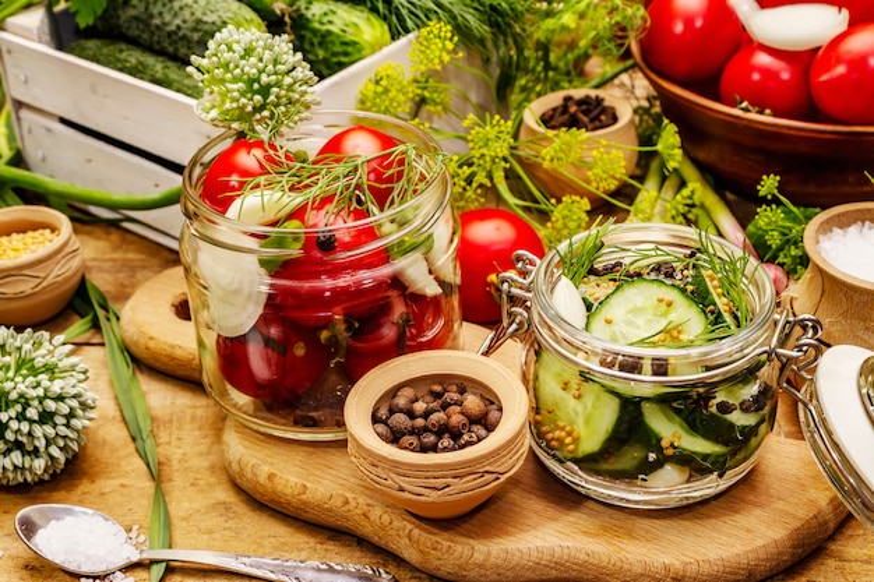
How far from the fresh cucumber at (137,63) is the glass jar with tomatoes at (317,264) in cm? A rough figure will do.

23 cm

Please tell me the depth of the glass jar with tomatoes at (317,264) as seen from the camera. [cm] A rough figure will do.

57 cm

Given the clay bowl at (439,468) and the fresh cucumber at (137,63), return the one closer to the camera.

the clay bowl

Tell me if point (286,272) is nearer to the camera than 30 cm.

no

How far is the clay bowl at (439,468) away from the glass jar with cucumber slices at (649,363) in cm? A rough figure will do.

8 cm

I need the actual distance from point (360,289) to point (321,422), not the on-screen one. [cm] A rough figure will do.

6 cm

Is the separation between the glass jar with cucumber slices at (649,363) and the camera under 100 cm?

yes

